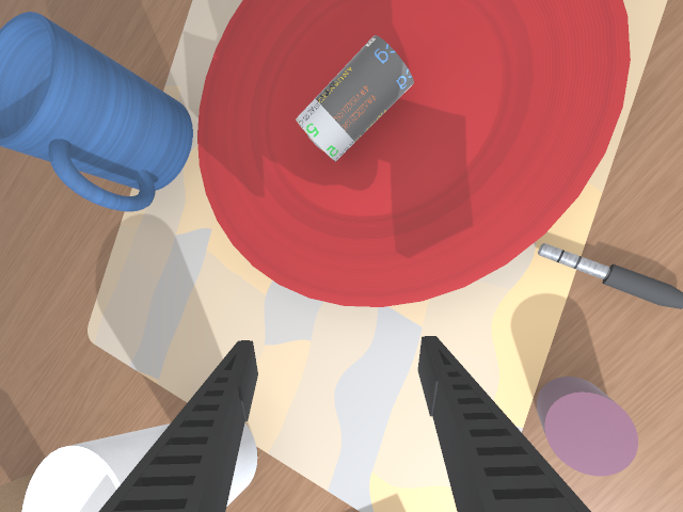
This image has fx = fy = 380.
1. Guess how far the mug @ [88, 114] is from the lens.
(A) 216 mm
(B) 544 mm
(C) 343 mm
(A) 216 mm
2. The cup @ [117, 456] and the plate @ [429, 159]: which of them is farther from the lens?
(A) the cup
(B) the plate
(B) the plate
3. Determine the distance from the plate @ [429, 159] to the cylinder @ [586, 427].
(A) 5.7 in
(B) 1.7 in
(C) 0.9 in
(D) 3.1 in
(A) 5.7 in
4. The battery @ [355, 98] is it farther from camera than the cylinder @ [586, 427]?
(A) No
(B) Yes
(B) Yes
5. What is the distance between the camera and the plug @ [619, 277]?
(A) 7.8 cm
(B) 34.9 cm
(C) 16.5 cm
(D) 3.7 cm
(C) 16.5 cm
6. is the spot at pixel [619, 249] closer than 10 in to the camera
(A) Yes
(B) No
(A) Yes
